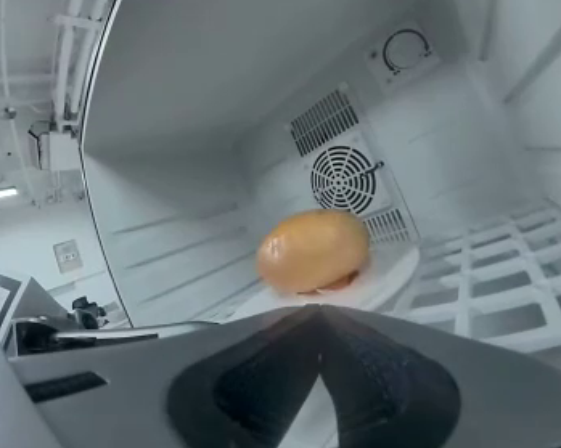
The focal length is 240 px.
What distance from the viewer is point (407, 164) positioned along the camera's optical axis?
0.211 metres

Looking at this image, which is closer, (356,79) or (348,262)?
(348,262)

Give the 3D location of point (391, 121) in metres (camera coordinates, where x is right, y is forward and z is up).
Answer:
(0.108, 0.209, 0.101)

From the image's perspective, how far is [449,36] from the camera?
142 millimetres

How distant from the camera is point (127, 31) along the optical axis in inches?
5.06

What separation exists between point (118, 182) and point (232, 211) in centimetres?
15.8

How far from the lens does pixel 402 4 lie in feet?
0.486

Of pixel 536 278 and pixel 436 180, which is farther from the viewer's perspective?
pixel 436 180

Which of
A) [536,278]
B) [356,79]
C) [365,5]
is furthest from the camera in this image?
[356,79]

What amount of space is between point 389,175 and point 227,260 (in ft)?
0.778

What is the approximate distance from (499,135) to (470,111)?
0.034 m

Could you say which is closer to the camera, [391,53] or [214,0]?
[214,0]

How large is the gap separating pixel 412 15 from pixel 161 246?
368mm

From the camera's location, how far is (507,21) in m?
0.056

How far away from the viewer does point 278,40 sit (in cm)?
18.4

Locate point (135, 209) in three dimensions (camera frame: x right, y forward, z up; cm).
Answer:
(-17.2, 27.8, 1.3)

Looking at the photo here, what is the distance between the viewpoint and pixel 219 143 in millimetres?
359

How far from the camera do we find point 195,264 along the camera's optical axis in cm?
31.0

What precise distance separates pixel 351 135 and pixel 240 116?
15.1 cm

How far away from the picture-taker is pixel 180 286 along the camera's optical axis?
0.291 metres

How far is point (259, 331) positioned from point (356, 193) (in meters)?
0.200

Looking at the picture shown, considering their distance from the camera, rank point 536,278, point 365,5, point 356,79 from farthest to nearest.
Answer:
point 356,79, point 365,5, point 536,278

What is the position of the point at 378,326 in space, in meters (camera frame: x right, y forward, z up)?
(0.036, 0.087, -0.041)
